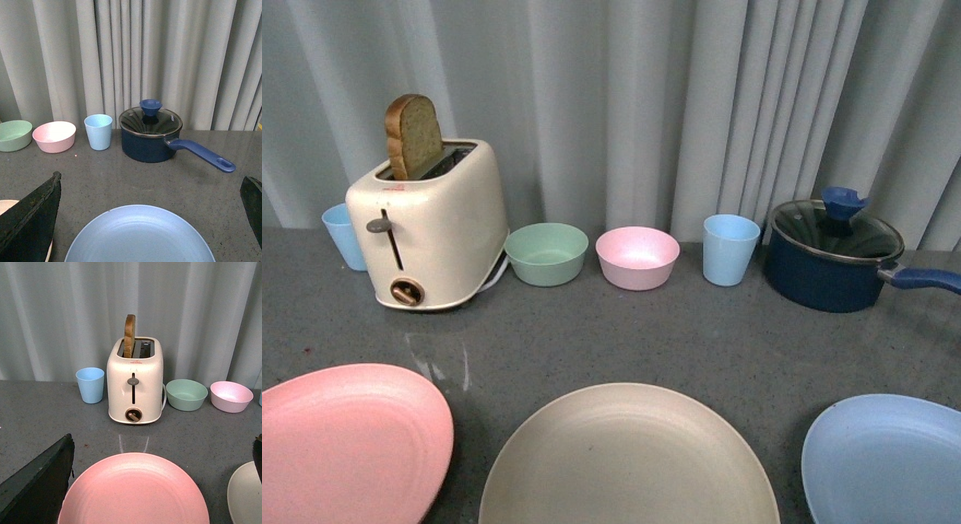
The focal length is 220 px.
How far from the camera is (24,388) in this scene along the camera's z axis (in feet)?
2.35

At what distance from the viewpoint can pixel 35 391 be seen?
0.70 meters

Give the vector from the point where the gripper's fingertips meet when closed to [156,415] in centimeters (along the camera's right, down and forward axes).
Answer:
(4.8, 3.2, 42.9)

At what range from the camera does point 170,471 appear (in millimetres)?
409

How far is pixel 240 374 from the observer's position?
0.68 metres

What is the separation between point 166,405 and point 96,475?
30.1 cm

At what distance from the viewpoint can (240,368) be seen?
676 millimetres

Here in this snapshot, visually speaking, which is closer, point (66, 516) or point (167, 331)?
point (66, 516)

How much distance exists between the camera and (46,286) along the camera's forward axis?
0.61m

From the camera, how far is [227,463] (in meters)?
0.44

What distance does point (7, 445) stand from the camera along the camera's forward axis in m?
0.49

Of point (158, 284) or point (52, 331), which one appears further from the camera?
point (52, 331)

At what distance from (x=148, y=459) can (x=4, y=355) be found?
59.3 centimetres

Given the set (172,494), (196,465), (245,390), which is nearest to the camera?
(172,494)

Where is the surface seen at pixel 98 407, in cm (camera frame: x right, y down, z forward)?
(-9.1, 4.1, 62.0)

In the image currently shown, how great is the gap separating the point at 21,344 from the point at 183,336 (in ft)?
1.66

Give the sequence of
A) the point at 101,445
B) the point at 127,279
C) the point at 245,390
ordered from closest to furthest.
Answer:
the point at 101,445 → the point at 127,279 → the point at 245,390

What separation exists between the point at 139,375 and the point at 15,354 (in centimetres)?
49.7

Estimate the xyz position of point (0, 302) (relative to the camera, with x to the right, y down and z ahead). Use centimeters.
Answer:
(-37.4, -25.9, 64.6)

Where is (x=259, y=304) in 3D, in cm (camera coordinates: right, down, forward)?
(34.7, -23.8, 56.7)

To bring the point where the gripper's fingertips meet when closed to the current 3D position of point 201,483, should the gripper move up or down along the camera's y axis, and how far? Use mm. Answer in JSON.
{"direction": "down", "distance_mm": 150}

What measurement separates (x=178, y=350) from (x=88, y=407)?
31.3 cm

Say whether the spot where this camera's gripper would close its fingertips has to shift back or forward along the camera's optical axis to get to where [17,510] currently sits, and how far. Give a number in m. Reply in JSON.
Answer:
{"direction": "back", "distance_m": 0.038}

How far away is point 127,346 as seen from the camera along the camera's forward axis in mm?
503

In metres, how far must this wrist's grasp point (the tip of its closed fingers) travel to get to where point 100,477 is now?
0.35

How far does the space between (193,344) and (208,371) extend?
103mm

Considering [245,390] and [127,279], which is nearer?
[127,279]
